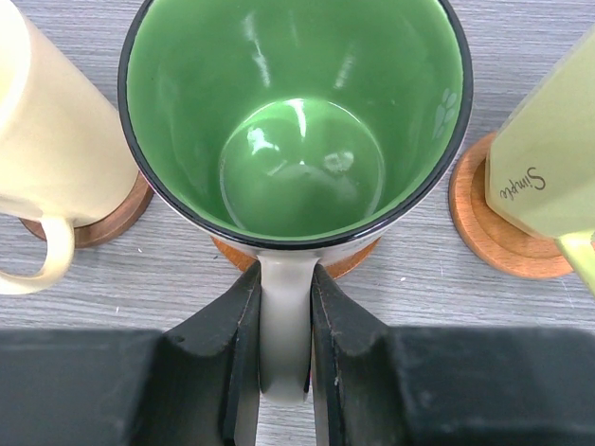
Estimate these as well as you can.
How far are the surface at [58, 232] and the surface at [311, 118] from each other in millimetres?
142 millimeters.
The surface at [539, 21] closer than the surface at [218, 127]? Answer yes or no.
No.
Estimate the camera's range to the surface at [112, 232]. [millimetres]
213 millimeters.
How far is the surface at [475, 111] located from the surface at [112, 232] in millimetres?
232 millimeters.
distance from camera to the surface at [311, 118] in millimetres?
169 millimeters.
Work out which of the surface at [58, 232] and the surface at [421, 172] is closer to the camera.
The surface at [421, 172].
